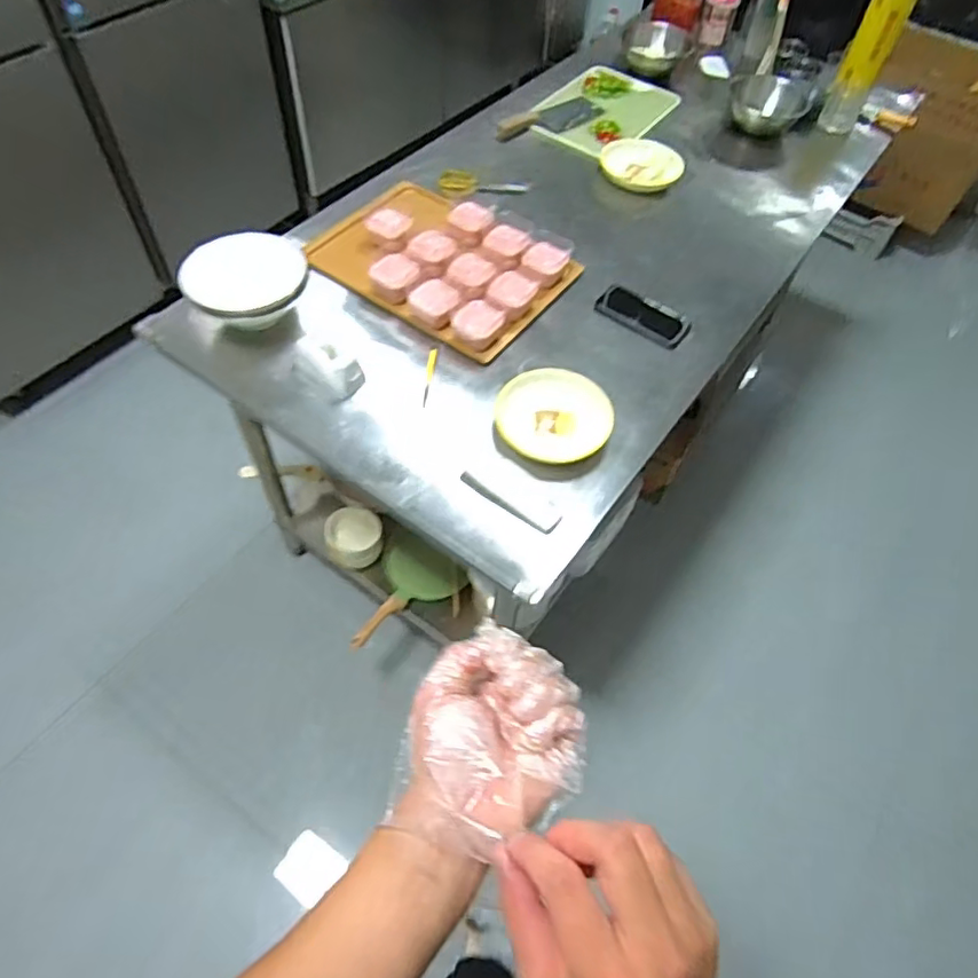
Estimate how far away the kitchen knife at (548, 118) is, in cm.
150.1
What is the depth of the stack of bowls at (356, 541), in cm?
153.2
